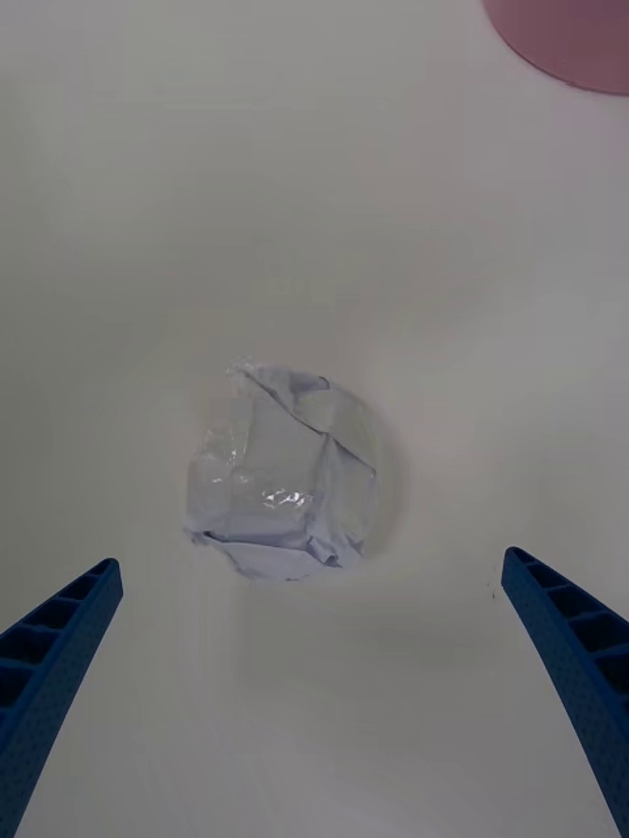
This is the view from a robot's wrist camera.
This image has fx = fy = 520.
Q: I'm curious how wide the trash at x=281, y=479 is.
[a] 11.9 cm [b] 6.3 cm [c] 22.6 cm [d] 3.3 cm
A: b
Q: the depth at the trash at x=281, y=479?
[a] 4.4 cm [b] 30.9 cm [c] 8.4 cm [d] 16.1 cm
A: d
